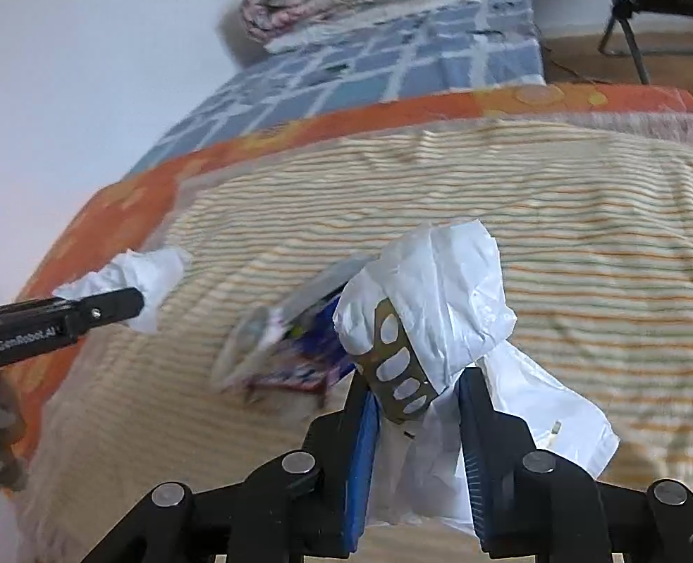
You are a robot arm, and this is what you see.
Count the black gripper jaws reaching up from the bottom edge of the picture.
two
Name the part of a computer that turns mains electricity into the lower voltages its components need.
the power supply
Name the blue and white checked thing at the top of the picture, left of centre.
a checked cloth or bedspread
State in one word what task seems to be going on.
Grasping
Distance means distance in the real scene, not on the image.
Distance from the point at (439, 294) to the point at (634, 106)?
41.8 cm
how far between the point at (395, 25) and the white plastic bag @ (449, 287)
116.9 cm
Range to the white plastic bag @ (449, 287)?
10.6 cm
